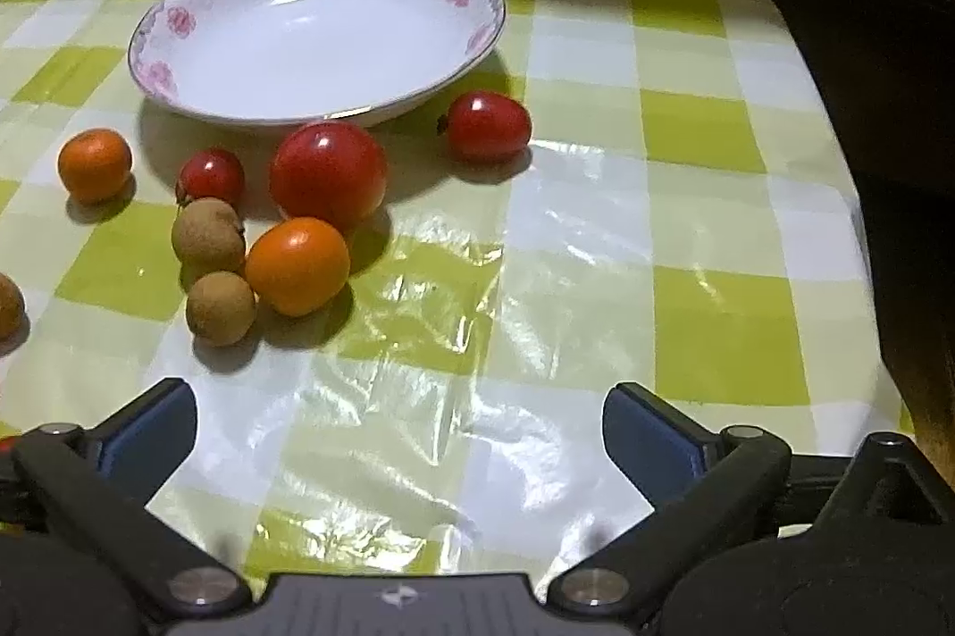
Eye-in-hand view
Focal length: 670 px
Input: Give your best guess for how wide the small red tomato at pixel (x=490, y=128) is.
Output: around 3.7 centimeters
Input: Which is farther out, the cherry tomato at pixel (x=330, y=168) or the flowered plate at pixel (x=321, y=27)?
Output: the flowered plate
